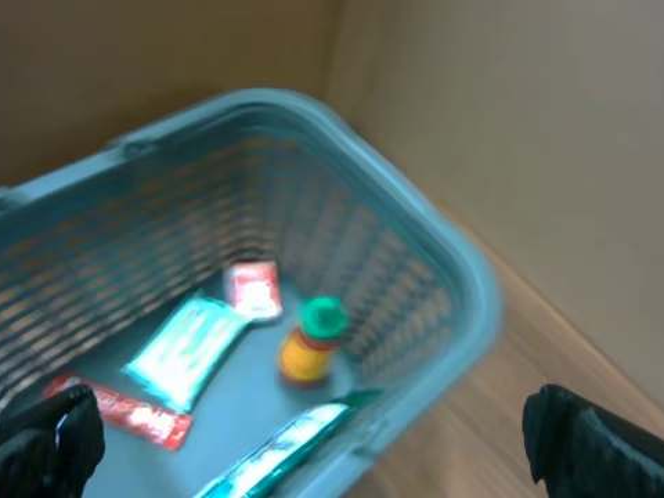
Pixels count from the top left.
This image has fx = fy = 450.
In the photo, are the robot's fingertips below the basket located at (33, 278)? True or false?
True.
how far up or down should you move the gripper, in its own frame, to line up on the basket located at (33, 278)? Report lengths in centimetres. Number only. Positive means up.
-11.2
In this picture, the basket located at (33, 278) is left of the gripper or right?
left
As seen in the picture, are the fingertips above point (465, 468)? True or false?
True.
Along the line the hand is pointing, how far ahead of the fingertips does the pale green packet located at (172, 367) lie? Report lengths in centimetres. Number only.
31.2
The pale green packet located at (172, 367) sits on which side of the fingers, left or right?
left
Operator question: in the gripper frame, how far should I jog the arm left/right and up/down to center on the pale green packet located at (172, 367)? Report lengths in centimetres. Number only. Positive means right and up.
-16.1, -25.8
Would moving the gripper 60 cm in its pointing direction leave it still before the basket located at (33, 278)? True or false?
False.
